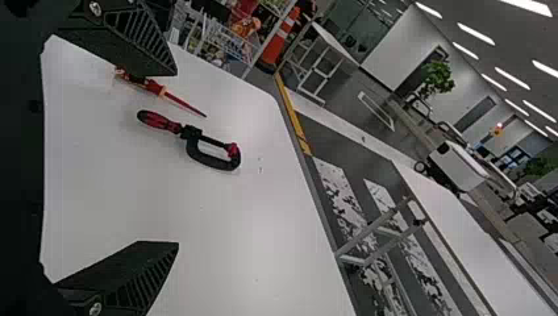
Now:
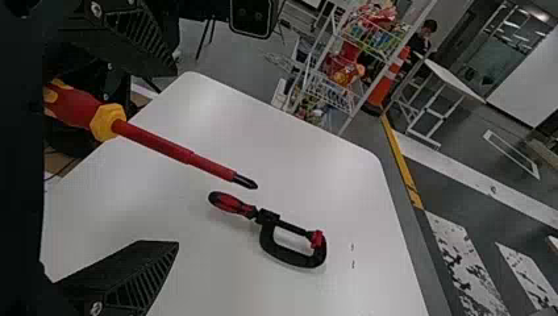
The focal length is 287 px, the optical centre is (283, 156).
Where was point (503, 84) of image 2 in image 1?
[373, 53]
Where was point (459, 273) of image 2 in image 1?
[338, 202]
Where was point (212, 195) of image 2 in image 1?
[141, 113]
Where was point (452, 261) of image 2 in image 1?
[332, 194]
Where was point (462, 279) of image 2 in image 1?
[339, 207]
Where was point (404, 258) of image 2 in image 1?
[297, 168]
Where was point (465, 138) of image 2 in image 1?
[344, 98]
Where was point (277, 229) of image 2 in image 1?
[199, 142]
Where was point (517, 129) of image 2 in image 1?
[382, 92]
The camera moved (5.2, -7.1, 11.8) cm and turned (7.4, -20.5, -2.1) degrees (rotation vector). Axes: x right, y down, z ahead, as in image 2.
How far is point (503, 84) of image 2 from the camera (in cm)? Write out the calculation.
Same point in image 1: (373, 53)
Lens distortion: small
Corrected for the turn = (373, 53) rotated by (-7.4, 20.5, 2.1) degrees = (503, 83)
Shift in y = 83 - 84 = -1 px, too small to triangulate
Estimated depth ~ 641.2 cm
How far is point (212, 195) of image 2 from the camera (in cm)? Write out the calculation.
Same point in image 1: (141, 113)
Lens distortion: small
Corrected for the turn = (141, 113) rotated by (-7.4, 20.5, 2.1) degrees = (255, 150)
Shift in y = 150 - 195 = -45 px
Pixels from centre = 150 - 156 = -6 px
Depth = (focal length * move down - pixels from centre * move ahead) / shift = (287 * (-7.1) - (-6) * 11.8) / (-45) = (-2037.7 - (-70.8)) / (-45) = -1966.9 / (-45) = 43.7 cm
